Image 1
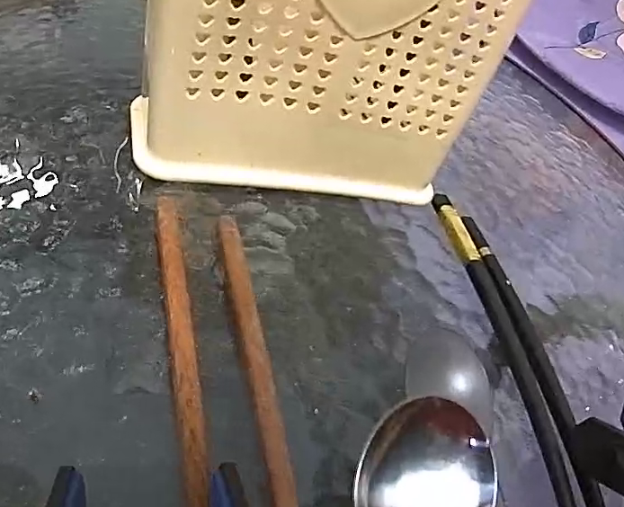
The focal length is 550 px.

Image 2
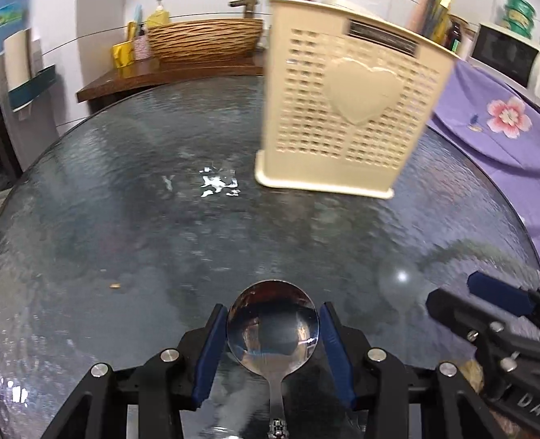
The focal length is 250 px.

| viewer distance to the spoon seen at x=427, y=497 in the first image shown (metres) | 0.124 |
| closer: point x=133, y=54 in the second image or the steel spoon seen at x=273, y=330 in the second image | steel spoon seen at x=273, y=330 in the second image |
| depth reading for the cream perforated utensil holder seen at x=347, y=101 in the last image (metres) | 0.157 |
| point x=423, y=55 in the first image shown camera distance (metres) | 0.194 |
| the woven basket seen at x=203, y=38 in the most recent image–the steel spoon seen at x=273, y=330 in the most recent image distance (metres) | 0.735 |
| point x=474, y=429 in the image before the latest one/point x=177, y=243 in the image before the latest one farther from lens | point x=177, y=243 in the image before the latest one |
